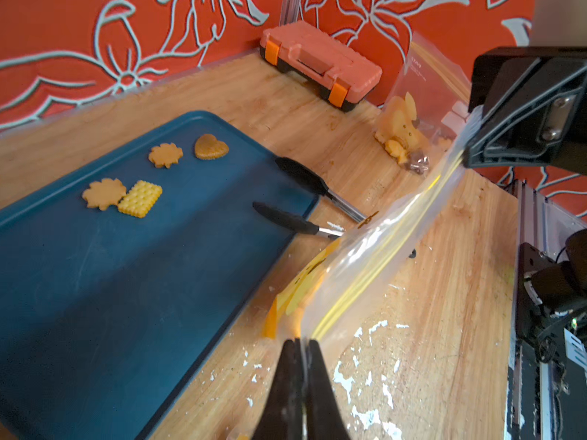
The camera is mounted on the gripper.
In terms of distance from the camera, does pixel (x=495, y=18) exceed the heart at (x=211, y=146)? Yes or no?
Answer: Yes.
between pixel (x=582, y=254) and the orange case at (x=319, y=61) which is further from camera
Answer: The orange case at (x=319, y=61).
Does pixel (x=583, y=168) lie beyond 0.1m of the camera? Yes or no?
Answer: Yes.
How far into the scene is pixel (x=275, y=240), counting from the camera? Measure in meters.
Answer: Approximately 0.34m.
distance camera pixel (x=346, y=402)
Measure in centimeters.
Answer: Approximately 27cm.
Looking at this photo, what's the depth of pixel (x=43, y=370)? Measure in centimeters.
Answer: Approximately 23cm.
